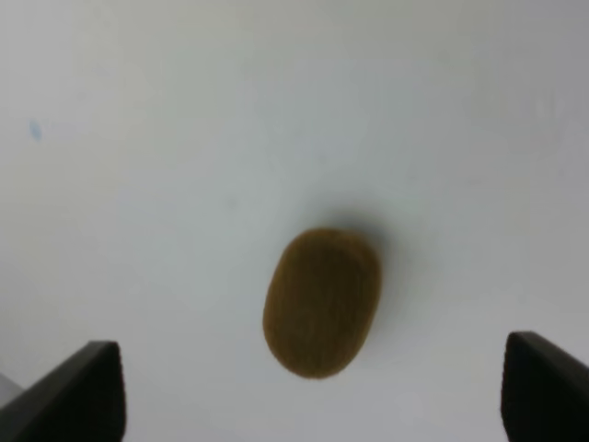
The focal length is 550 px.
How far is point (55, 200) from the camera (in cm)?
32.1
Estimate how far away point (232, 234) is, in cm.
30.7
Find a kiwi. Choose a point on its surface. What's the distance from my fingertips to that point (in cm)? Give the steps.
Where the fingertips would meet: pixel (314, 366), depth ≈ 12.0 cm
Kiwi: pixel (322, 302), depth ≈ 24.8 cm
Ahead = object depth − fingertip depth = 24.8 − 12.0 = 12.8 cm
Right of the fingertips ≈ 0.9 cm
Down from the fingertips ≈ 0.4 cm
Distance = √(ahead² + right² + down²) = √(12.8² + 0.9² + 0.4²) = 12.8 cm
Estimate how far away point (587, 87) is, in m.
0.261
